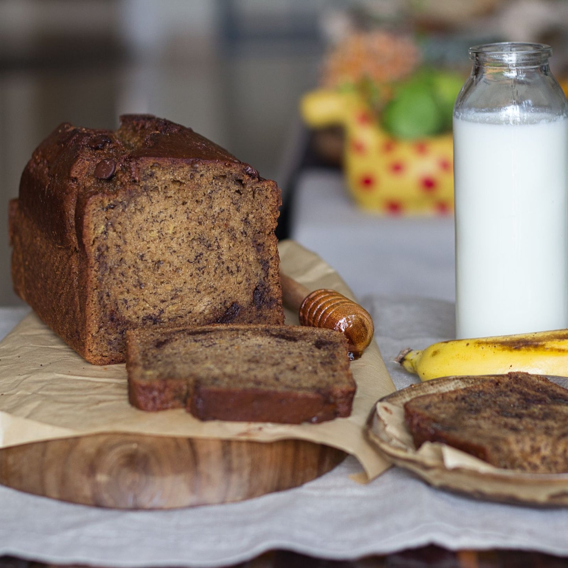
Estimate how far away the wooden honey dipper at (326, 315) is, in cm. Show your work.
Opposite edges: (279, 275), (373, 337)
True span ~ 6.7 cm
Span in pixels = sqrt((373 - 279)**2 + (337 - 275)**2) = 113 px
Focal length ~ 1920 px
Distance from the camera = focal length * true span / span in pixels = 1920 * 6.7 / 113 = 113.8 cm
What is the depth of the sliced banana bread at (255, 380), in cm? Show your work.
Opposite edges: (127, 371), (352, 376)
True span ~ 12.4 cm
Span in pixels = sqrt((352 - 127)**2 + (376 - 371)**2) = 225 px
Distance from the camera = focal length * true span / span in pixels = 1920 * 12.4 / 225 = 105.8 cm
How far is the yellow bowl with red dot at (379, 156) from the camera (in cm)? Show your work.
Opposite edges: (303, 97), (453, 210)
True span ~ 14.9 cm
Span in pixels = sqrt((453 - 303)**2 + (210 - 97)**2) = 188 px
Distance from the camera = focal length * true span / span in pixels = 1920 * 14.9 / 188 = 152.2 cm
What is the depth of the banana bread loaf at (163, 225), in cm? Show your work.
Opposite edges: (8, 235), (276, 235)
True span ~ 16.1 cm
Span in pixels = 276 - 8 = 268 px
Distance from the camera = focal length * true span / span in pixels = 1920 * 16.1 / 268 = 115.3 cm
